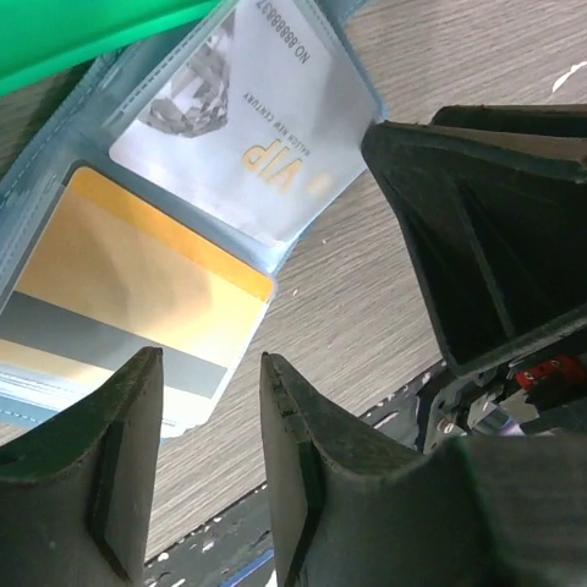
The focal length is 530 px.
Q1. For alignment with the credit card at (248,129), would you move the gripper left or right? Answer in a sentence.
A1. I'm going with right.

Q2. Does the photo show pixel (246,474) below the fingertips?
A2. Yes.

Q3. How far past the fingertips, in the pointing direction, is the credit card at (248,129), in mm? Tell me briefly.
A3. Roughly 43 millimetres ahead of the tips.

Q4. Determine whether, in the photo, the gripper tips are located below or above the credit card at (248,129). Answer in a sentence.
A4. In the photo, the gripper tips are below the credit card at (248,129).

